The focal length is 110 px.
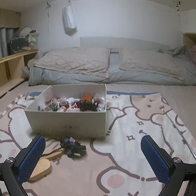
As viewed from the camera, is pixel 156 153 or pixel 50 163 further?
pixel 50 163

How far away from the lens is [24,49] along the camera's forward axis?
39.21 inches

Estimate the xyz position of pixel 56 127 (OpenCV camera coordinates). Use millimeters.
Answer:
(-145, 103, 372)

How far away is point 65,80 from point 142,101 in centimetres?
62.3

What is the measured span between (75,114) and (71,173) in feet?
0.59

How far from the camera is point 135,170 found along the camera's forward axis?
255mm

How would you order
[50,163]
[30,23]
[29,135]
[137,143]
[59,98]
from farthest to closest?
[30,23] → [59,98] → [29,135] → [137,143] → [50,163]

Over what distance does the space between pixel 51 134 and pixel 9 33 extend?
1.43 m

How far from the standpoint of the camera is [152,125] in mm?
429

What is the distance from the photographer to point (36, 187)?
0.19m

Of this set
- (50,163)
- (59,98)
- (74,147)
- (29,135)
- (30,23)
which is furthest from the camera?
(30,23)

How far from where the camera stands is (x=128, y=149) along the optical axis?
1.077ft

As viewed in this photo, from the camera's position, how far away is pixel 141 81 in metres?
0.92

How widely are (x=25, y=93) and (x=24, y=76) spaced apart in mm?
397

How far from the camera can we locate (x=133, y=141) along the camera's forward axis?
0.36 meters

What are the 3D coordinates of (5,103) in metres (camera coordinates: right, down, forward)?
(-0.638, 0.026, 0.592)

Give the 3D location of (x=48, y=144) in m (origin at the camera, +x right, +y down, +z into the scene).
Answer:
(-0.175, 0.165, 0.346)

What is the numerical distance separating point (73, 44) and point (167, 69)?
1.05 meters

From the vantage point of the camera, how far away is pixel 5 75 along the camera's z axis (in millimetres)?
917

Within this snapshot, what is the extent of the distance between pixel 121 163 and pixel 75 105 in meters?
0.32

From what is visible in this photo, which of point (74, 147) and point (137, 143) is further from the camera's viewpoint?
point (137, 143)

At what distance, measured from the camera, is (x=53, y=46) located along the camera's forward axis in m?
1.20

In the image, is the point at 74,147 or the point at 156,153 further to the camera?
the point at 74,147
